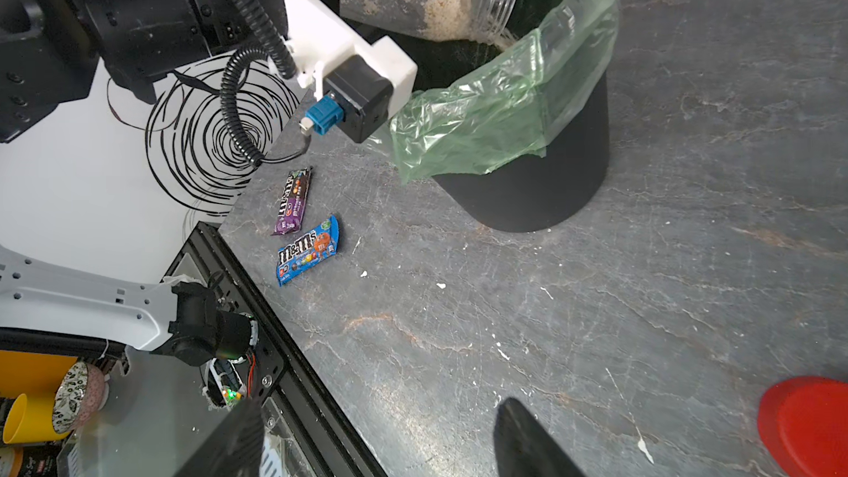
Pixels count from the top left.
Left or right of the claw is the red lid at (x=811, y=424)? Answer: Right, as far as I can tell.
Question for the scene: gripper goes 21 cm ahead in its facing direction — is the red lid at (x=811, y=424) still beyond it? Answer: no
